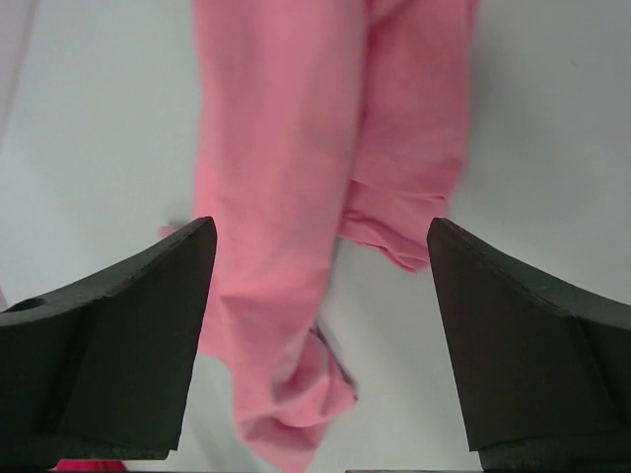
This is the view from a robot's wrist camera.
Operator: Am I right that the point at (73, 91) is closer to the camera than the point at (392, 88), or not?
Robot: No.
Operator: ok so the point at (410, 348) and the point at (85, 304), which one is further away from the camera in this shot
Robot: point at (410, 348)
Operator: Work out how far the point at (392, 88) is from the point at (269, 121). (in metres) Number only.
Robot: 0.075
